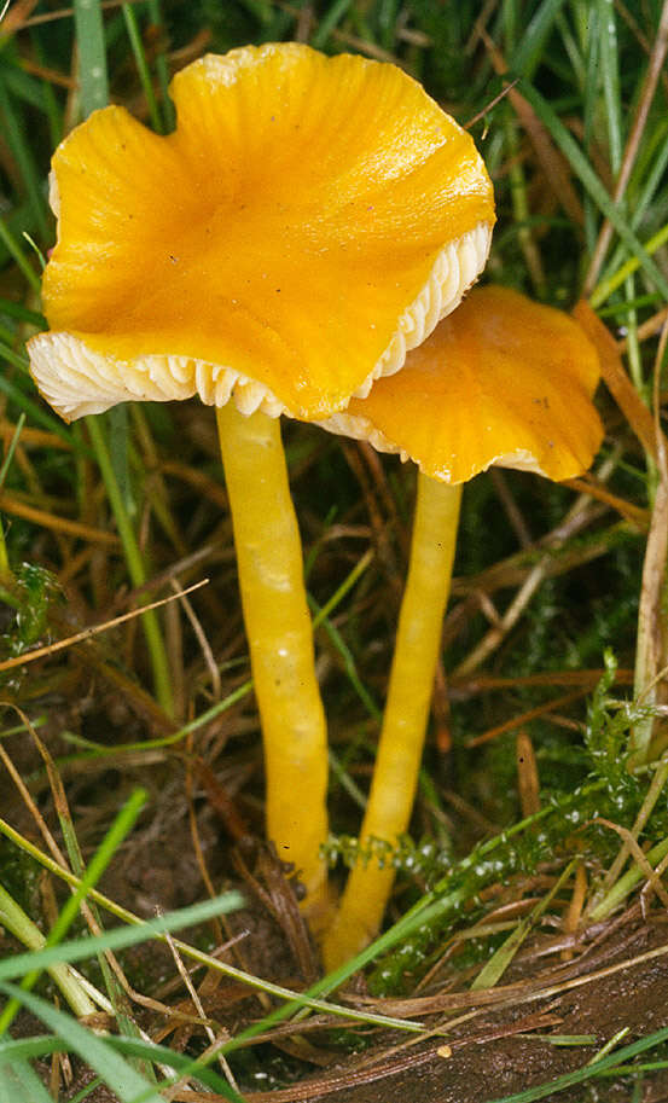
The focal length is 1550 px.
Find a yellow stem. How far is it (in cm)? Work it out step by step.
Pixel: (278, 645)
Edge pixels: (231, 402), (314, 924)
Size in pixels = √((314 - 231)² + (924 - 402)²) = 529 px
Actual size ≈ 5.1 cm
Depth = focal length · actual size / size in pixels = 1550 · 5.1 / 529 = 14.9 cm
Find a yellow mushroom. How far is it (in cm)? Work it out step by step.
Pixel: (265, 309)
Edge pixels: (265, 50), (307, 901)
Size in pixels = √((307 - 265)² + (901 - 50)²) = 852 px
Actual size ≈ 7.5 cm
Depth = focal length · actual size / size in pixels = 1550 · 7.5 / 852 = 13.6 cm
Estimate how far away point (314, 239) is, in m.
0.134
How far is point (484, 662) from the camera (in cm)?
18.4
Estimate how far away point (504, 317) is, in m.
0.147
